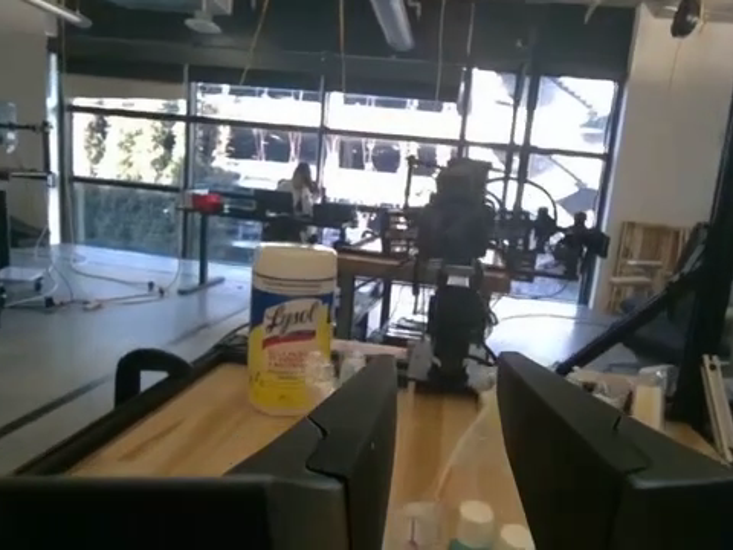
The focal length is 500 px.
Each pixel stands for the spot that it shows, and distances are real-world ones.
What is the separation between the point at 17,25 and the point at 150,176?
5.645 feet

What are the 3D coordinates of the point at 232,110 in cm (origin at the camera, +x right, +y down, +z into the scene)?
(-130.0, -161.3, 498.0)

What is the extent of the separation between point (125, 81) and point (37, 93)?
82.6 cm

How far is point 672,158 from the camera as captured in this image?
4.116 meters

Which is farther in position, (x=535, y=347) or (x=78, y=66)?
(x=78, y=66)

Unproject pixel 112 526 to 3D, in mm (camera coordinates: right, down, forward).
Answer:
(-18, 18, 37)

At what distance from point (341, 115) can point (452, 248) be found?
450.0 cm

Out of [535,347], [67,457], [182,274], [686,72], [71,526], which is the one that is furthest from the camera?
[182,274]

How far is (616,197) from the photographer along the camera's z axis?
4323 millimetres

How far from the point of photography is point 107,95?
5200mm

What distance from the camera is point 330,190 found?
4.920 meters

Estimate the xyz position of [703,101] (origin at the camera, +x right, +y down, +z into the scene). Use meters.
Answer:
(2.884, -1.488, 3.992)

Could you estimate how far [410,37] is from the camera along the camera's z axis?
454.0 centimetres

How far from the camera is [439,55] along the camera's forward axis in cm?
452.5

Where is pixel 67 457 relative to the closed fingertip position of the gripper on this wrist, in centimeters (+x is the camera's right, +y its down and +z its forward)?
(-31.5, 16.2, 40.5)

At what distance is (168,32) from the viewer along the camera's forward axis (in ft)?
16.332

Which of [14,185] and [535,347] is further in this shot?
[14,185]

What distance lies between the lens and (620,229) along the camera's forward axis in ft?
14.287

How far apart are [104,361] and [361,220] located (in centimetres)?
209.5

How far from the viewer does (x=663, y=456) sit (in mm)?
59

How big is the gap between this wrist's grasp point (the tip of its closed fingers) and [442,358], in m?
0.665

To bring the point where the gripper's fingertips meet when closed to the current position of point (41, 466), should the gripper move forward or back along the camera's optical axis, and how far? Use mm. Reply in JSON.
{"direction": "forward", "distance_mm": 380}

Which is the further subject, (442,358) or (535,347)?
(535,347)

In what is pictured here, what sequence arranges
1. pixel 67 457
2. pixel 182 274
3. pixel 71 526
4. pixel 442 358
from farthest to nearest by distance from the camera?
1. pixel 182 274
2. pixel 442 358
3. pixel 67 457
4. pixel 71 526

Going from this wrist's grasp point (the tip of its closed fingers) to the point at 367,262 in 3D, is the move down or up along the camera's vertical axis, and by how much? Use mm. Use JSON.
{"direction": "up", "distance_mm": 74}

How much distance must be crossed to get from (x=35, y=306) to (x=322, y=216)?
2.269 m

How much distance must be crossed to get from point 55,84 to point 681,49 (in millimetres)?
5938
